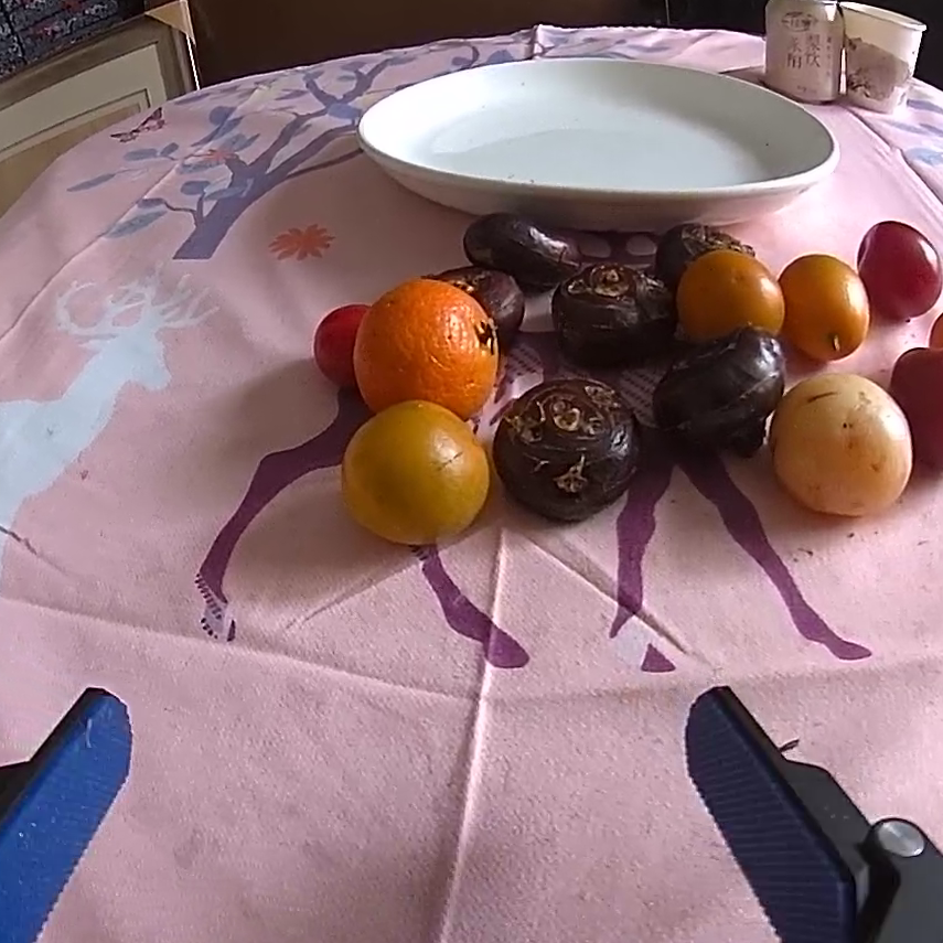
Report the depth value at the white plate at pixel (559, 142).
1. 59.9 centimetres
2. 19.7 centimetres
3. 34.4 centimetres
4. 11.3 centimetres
3
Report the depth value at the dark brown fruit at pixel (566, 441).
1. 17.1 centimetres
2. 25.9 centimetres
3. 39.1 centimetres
1
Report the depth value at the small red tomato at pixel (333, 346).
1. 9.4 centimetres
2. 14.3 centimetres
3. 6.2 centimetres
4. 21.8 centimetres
4
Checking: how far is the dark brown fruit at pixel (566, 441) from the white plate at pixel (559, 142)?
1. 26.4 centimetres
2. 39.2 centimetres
1
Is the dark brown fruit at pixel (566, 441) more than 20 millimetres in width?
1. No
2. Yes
2
